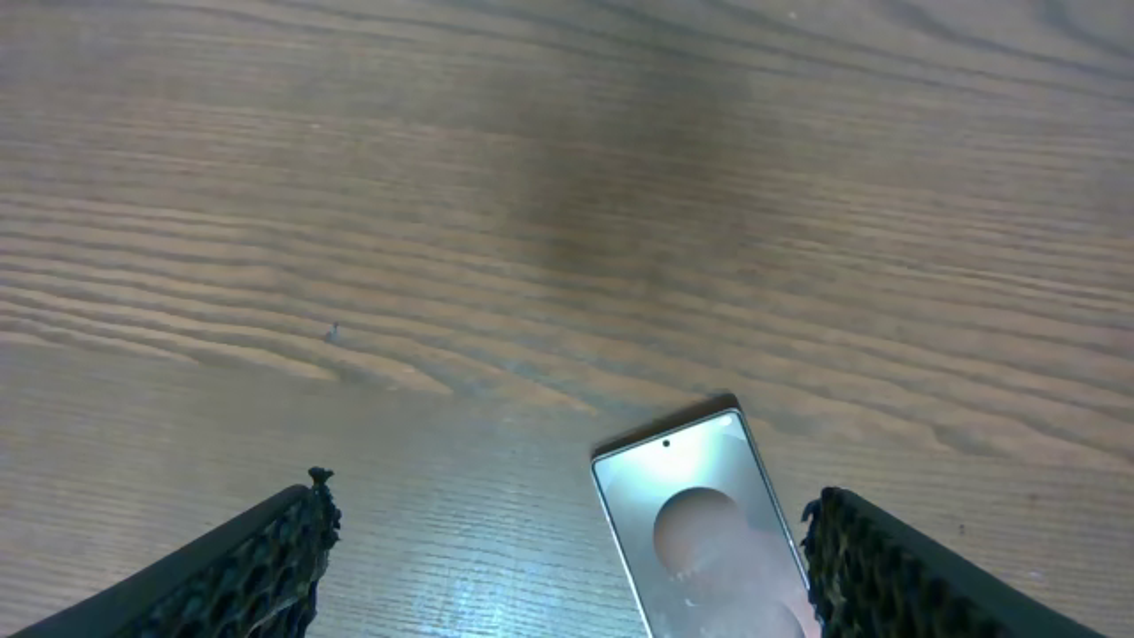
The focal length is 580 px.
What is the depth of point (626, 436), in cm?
28.7
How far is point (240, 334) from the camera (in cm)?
30.0
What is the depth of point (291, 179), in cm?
31.2
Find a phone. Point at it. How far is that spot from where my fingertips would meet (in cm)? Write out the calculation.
Where the fingertips would meet: pixel (565, 523), depth ≈ 9.5 cm
Phone: pixel (699, 525), depth ≈ 27.1 cm
Forward = object depth - fingertip depth = 27.1 - 9.5 = 17.6 cm
Right of the fingertips ≈ 6.1 cm
Down from the fingertips ≈ 6.4 cm
Distance = √(forward² + right² + down²) = √(17.6² + 6.1² + 6.4²) = 19.7 cm
